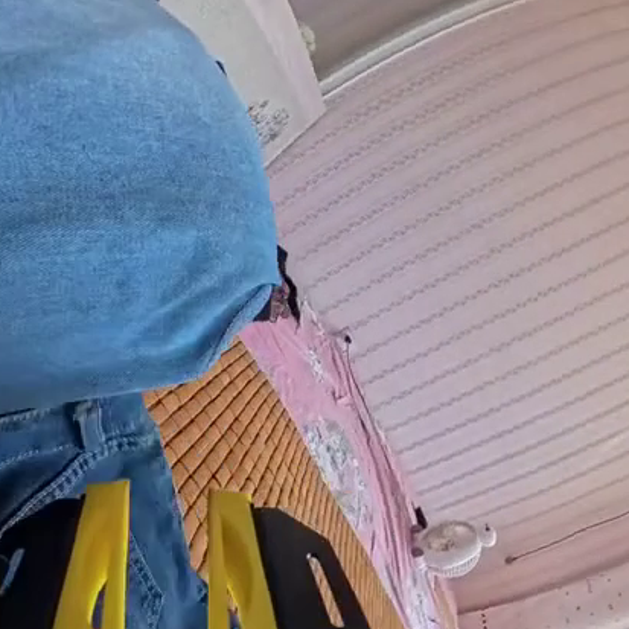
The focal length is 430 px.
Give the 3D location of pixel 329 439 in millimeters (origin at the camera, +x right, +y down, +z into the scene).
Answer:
(48, 329, 1145)

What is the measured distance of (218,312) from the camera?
171 millimetres

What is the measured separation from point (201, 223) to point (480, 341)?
6.675 ft

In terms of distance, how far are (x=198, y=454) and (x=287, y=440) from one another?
0.336 metres

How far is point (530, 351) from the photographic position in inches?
78.27

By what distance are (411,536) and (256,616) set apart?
1.684 metres

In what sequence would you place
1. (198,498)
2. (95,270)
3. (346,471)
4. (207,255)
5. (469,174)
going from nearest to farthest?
1. (95,270)
2. (207,255)
3. (198,498)
4. (346,471)
5. (469,174)

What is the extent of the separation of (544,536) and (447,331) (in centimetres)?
127.6

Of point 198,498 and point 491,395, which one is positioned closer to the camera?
point 198,498

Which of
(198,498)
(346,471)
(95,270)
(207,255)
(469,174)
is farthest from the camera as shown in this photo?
(469,174)

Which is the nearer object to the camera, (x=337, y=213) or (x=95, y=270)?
(x=95, y=270)

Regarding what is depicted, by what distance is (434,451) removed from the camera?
6.923ft

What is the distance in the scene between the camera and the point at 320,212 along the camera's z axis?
201.8cm

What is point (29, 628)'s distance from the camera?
4.8cm

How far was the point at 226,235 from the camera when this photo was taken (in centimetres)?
16.6

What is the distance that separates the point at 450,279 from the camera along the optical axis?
199.7 centimetres

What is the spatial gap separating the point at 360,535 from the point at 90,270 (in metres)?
1.019

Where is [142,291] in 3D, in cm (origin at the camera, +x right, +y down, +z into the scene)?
(-5.6, -1.0, 13.8)

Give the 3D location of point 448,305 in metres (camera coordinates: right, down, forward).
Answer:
(0.609, -0.068, 2.015)

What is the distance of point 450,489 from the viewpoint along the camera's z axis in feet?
6.959

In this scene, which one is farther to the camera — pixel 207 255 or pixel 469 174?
pixel 469 174

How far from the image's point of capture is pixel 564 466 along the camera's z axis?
6.658 ft

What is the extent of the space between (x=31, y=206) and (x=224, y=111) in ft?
0.371
